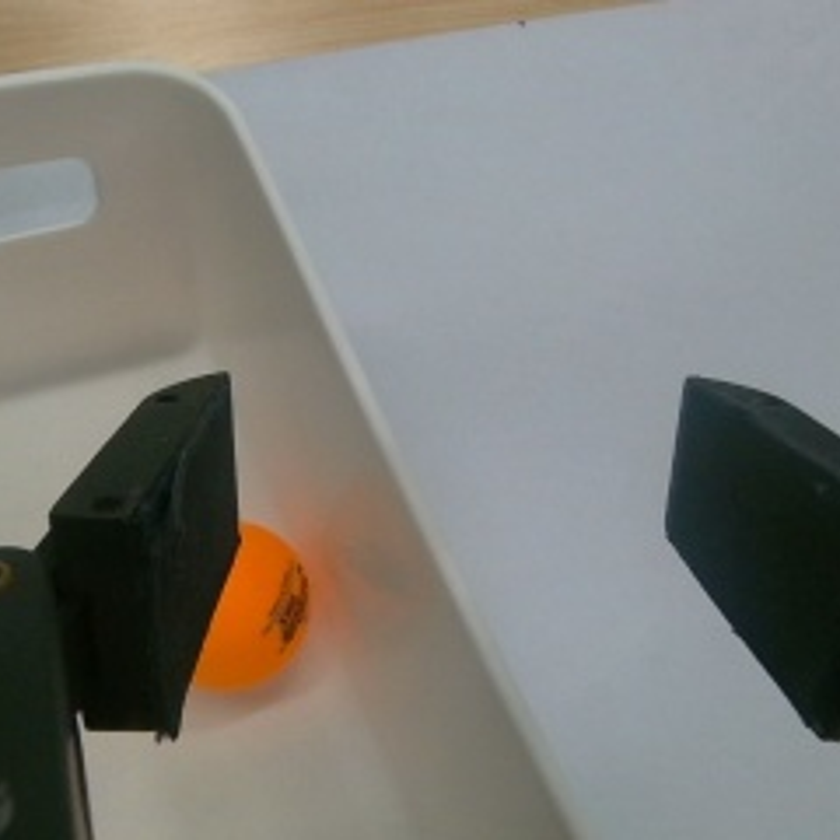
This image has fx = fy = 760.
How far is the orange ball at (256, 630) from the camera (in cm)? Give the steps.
True span ≈ 3.7 cm
Opposite edges: (238, 688), (285, 545)
Apparent span = √((285 − 238)² + (688 − 545)²) = 151 px
Distance from the camera = focal length × true span ÷ apparent span = 760 × 3.7 ÷ 151 = 18.6 cm
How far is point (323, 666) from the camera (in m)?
0.21
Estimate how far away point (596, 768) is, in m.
0.21
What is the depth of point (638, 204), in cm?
31.4
